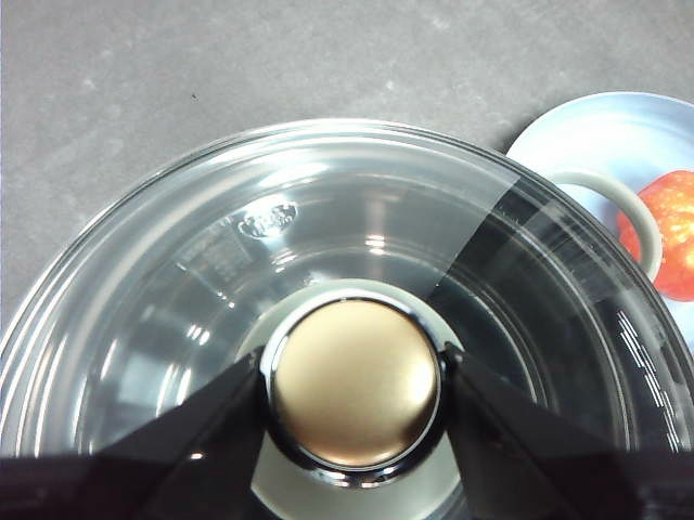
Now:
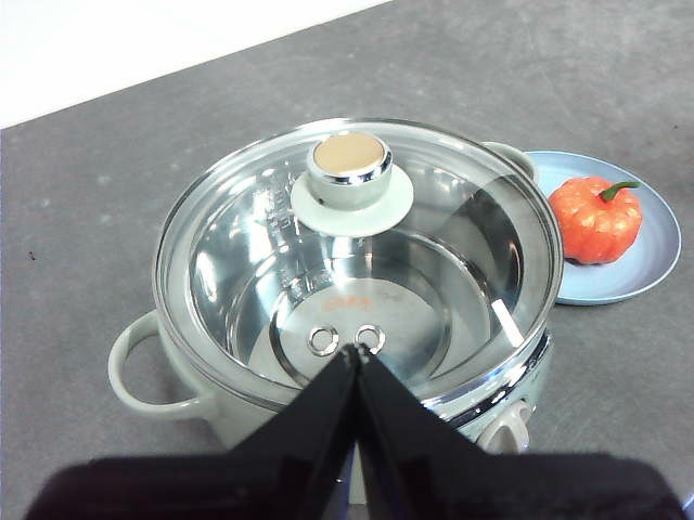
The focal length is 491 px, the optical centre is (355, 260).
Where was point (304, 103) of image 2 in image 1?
out of view
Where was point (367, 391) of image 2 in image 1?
on the gripper
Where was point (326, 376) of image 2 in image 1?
on the gripper
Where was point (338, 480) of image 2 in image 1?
on the gripper
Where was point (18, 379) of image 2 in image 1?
out of view
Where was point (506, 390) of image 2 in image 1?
out of view
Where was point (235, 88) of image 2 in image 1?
out of view
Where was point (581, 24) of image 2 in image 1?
out of view
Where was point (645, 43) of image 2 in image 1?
out of view
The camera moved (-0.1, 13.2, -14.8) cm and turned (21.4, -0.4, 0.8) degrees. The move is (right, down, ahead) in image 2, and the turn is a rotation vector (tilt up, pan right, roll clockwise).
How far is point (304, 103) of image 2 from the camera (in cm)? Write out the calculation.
In image 1: out of view, so can't triangulate
Estimated depth ≈ 66.6 cm
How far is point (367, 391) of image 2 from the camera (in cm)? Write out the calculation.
In image 1: it moves with the camera, so can't triangulate
Estimated depth ≈ 10.1 cm
